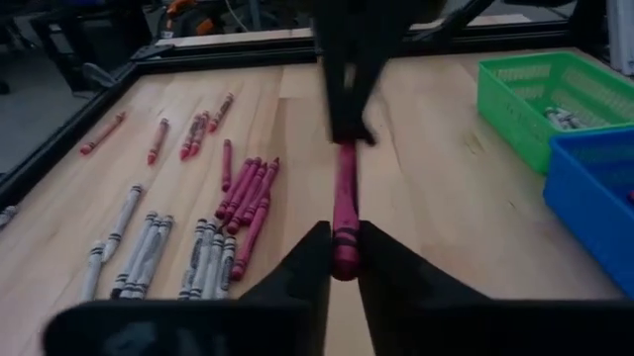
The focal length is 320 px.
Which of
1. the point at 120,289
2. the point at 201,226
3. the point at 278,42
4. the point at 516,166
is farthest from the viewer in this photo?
the point at 278,42

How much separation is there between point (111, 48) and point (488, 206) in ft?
9.360

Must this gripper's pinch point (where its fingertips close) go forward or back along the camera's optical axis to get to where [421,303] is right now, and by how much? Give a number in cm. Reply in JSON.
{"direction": "back", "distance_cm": 5.2}

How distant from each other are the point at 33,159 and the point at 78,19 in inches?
100.66

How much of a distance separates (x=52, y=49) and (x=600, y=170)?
3.188 m

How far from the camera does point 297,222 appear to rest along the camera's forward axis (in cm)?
27.8

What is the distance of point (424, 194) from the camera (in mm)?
293

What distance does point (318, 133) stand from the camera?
377mm

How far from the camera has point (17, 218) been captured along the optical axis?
306mm

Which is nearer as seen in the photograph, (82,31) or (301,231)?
(301,231)

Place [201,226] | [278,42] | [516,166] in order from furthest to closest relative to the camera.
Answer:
1. [278,42]
2. [516,166]
3. [201,226]

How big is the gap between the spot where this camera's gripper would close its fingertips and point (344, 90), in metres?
0.053

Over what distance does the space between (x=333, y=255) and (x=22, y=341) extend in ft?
0.838

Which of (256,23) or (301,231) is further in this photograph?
(256,23)

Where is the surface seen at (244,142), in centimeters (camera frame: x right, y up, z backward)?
(-8.8, 4.5, -37.5)

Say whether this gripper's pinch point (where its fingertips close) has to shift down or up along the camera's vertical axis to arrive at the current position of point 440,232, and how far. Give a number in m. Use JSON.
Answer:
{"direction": "down", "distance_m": 0.023}

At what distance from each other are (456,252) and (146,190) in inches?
11.59

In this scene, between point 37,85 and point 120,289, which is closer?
point 120,289

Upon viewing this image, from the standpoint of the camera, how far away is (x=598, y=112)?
0.328m

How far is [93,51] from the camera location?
7.789ft

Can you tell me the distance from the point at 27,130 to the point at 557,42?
9.414 feet

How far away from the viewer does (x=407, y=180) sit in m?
0.308

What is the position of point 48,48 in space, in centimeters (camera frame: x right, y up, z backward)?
(-200.3, 97.9, -234.8)

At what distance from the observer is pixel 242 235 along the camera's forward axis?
0.272m

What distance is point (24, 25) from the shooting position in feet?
9.722

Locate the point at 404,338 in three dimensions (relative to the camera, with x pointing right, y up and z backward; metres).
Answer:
(0.017, -0.032, -0.065)

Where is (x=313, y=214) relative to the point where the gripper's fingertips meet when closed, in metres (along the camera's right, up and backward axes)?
(-0.015, -0.010, -0.176)
